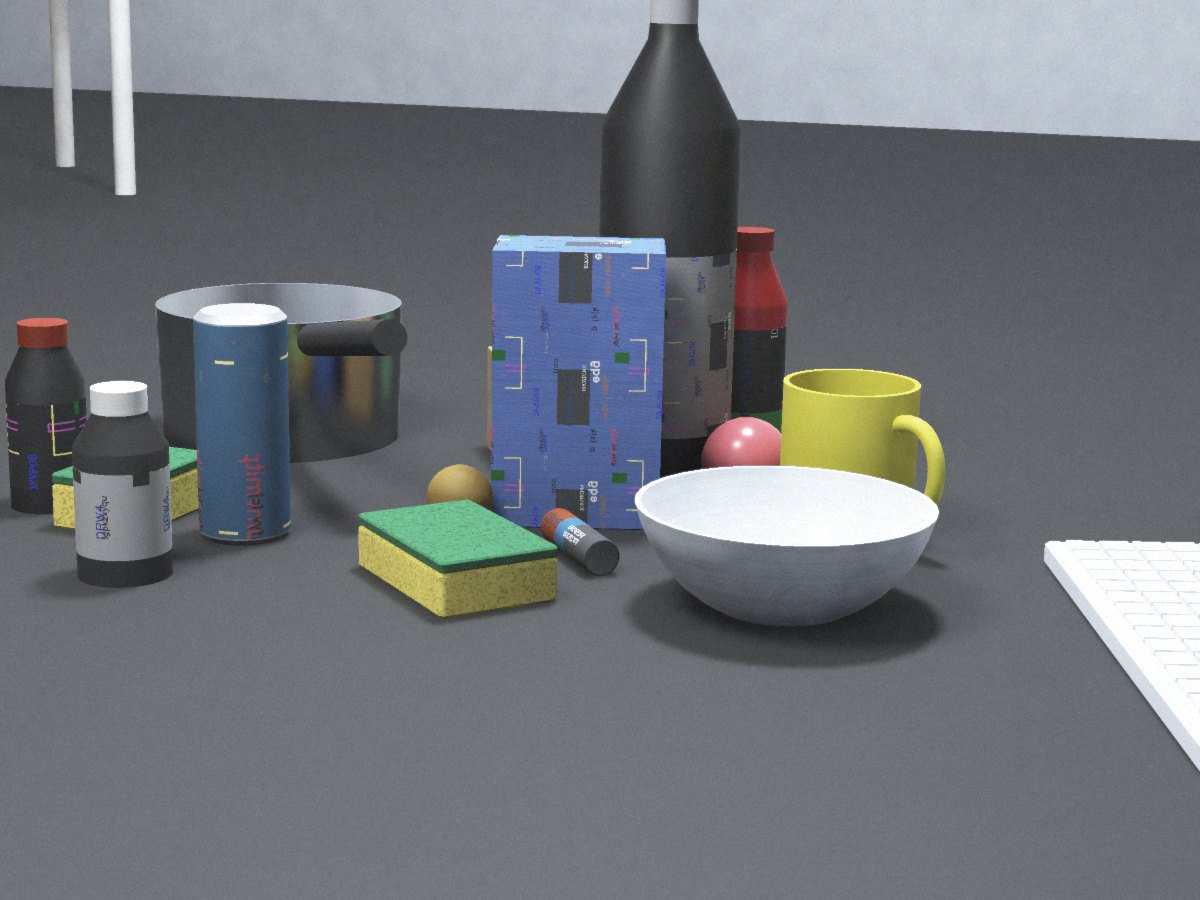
(1) From this vantage point, how far off is point <575, 185>, in centimetres? Round it. Say it as you would aloud.
Solution: Three hundred one centimetres.
(2) Range to the bowl located at <785, 518>, in centimetres? Round it. Say it as you would aloud.
Solution: One hundred fifteen centimetres.
(3) From the camera's point of view, which is nearer: the bottle located at <42, 411> or the sponge located at <458, 558>?
Solution: The sponge.
(4) What's the as-the-crow-flies distance from the bottle located at <42, 411> to the bowl located at <785, 518>, in centimetres? Round it. Say it as you would aloud.
Solution: Forty-five centimetres.
